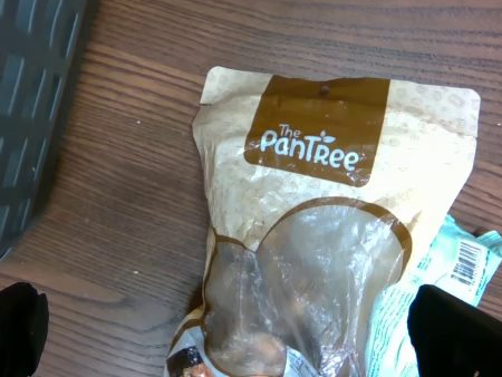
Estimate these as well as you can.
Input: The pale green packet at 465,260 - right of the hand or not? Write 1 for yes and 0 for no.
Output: 1
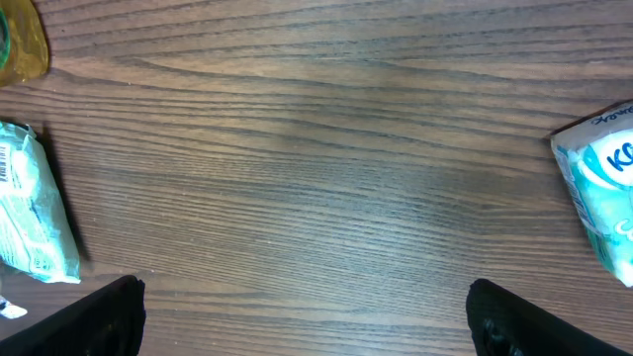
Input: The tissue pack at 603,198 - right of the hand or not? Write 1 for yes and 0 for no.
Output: 1
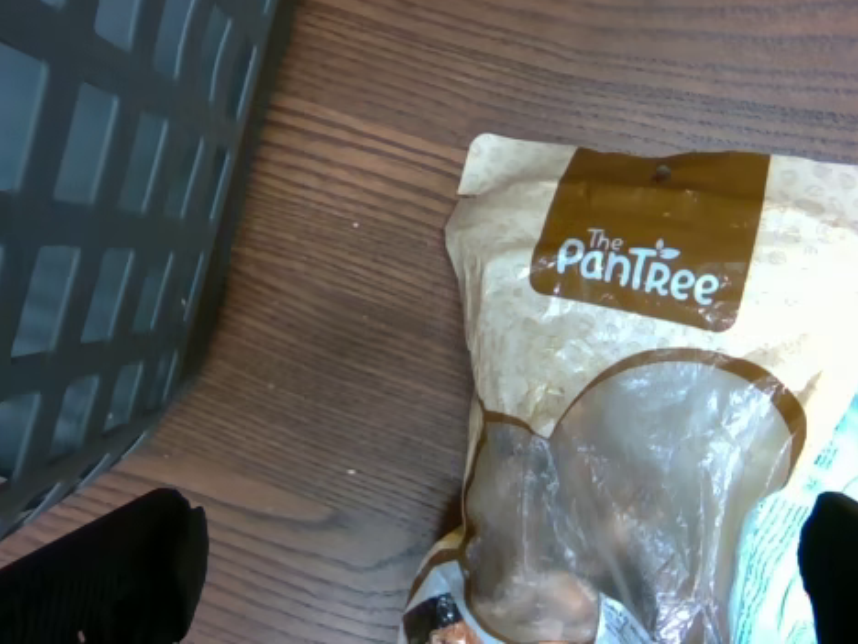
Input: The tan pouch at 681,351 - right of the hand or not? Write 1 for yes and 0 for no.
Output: 1
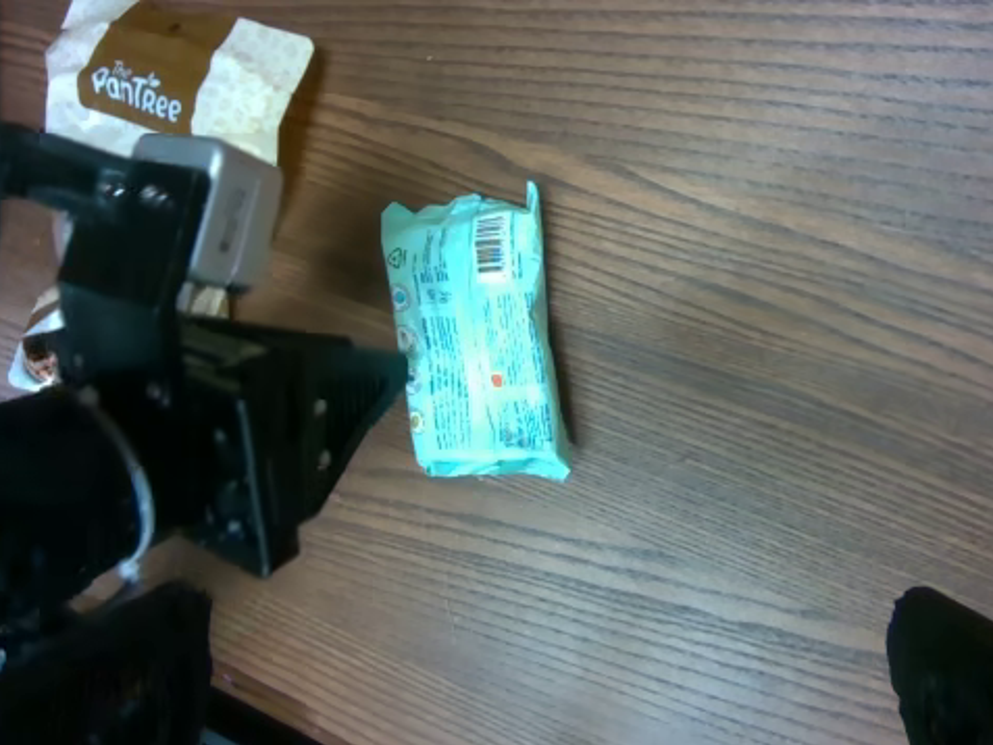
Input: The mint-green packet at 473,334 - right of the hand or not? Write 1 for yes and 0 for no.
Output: 0
